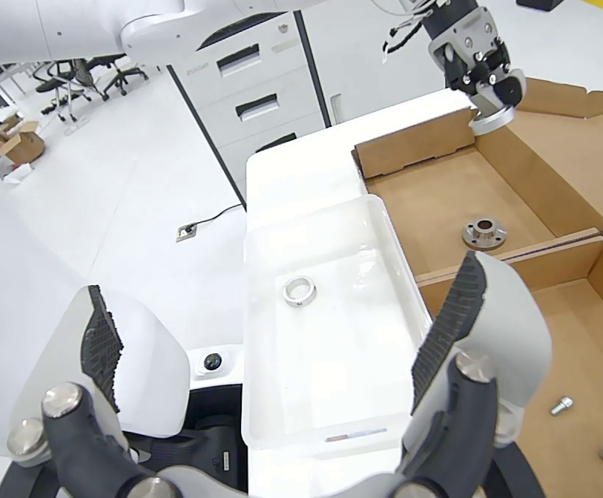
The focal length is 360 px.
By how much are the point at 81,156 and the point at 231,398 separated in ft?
12.719

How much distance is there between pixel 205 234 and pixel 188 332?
2.074 ft

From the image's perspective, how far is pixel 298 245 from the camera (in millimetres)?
544

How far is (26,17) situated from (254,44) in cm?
65.1

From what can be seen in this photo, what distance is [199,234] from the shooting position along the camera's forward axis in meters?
2.002

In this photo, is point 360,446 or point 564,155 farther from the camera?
point 564,155

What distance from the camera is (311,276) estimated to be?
551mm

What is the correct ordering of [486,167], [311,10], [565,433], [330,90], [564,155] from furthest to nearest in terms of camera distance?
[330,90], [311,10], [486,167], [564,155], [565,433]

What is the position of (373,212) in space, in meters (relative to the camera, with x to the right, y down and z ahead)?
(0.095, -0.050, 0.497)

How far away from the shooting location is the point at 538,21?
2445 mm

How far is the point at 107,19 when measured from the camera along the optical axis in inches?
15.94

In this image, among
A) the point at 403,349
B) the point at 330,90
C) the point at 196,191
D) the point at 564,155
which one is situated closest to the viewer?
the point at 403,349

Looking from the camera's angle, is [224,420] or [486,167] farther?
[486,167]

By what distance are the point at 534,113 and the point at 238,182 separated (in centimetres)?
85.0

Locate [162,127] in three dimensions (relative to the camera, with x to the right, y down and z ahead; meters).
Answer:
(-1.303, -1.122, 3.274)

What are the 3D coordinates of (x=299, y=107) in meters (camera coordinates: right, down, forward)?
(-0.015, -0.413, 1.050)

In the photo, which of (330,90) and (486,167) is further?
(330,90)

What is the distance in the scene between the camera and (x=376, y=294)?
48.9 cm

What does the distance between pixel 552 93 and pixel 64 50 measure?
0.741 m

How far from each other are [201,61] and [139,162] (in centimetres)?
231.6

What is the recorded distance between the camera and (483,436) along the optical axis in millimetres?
63

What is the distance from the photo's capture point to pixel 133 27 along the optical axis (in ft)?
1.332

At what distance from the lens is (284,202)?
72.0 cm
